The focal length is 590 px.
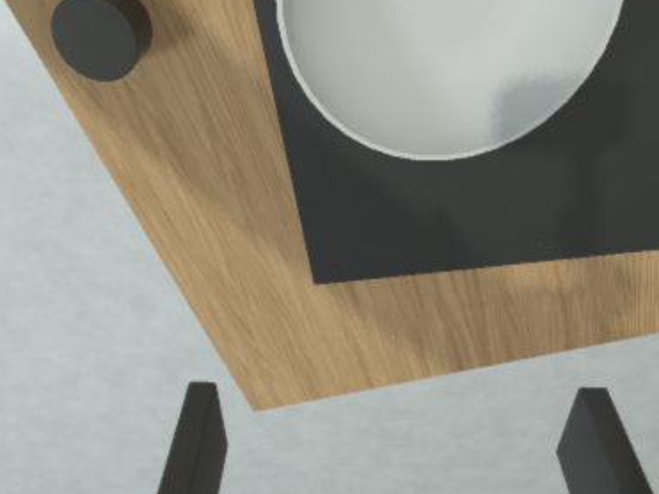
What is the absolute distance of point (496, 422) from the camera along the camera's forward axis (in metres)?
1.527

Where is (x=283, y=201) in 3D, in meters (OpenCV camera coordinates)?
(-0.035, -0.035, 0.457)

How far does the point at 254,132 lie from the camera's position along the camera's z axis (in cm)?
42.4

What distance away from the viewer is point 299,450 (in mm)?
1620

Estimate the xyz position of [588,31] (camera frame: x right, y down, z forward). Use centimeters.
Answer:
(14.8, -12.3, 34.0)

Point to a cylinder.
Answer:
[102, 31]

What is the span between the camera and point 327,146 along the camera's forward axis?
1.401ft

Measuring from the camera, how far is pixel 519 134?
362 mm

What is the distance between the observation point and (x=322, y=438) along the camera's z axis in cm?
158.6

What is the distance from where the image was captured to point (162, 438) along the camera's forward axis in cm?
160.5

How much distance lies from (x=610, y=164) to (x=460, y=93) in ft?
0.429

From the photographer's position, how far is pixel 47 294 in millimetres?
1320
